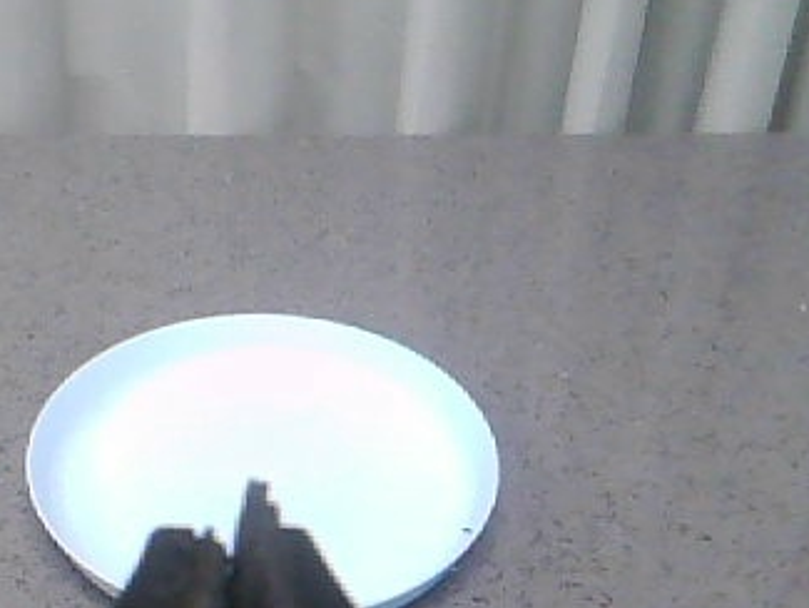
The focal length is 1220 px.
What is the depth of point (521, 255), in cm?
64.5
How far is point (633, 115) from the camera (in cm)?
78.2
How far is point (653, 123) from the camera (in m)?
0.785
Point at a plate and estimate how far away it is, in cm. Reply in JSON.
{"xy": [260, 452], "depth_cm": 51.0}
